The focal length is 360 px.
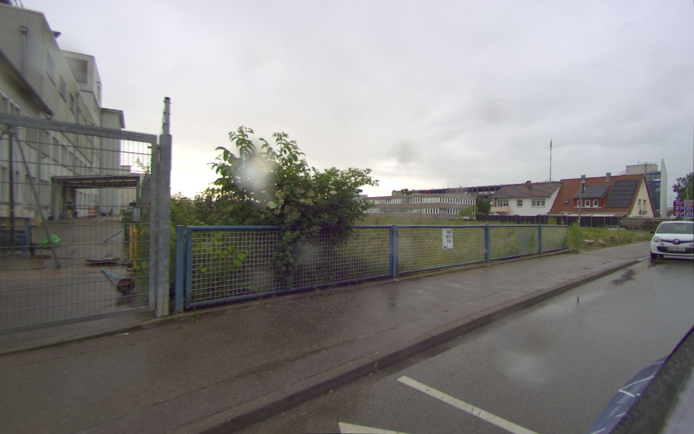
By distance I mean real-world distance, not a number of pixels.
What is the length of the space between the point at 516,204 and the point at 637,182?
1840cm

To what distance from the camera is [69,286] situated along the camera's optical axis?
5815 millimetres

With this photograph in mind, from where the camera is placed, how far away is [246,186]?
630 centimetres

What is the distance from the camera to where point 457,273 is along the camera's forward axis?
26.9 ft

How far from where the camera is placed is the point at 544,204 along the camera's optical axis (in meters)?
64.2

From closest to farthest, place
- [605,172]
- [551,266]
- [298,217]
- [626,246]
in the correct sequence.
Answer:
1. [298,217]
2. [551,266]
3. [626,246]
4. [605,172]

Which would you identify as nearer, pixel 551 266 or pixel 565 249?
pixel 551 266

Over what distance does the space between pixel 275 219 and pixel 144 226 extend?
6.06 ft

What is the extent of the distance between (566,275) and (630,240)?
20.7 m

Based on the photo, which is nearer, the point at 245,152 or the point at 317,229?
the point at 245,152

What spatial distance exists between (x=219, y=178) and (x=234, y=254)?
1211 millimetres

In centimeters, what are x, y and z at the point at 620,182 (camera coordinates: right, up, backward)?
(4367, 465, -5643)

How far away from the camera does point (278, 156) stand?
6.11 metres

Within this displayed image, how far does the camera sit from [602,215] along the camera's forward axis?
5297cm

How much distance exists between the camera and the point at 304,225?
18.5 feet

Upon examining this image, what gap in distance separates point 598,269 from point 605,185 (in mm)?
60221

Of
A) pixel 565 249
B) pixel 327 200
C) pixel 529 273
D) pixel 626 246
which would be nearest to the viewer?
pixel 327 200

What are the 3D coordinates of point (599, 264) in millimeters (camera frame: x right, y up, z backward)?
(7725, -1496, -10781)

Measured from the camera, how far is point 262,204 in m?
5.35

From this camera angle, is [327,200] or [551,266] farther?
[551,266]

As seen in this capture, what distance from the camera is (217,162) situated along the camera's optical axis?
5.66m

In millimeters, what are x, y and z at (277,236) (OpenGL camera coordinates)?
(-1010, -351, -5565)

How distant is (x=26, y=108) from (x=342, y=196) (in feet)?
70.8
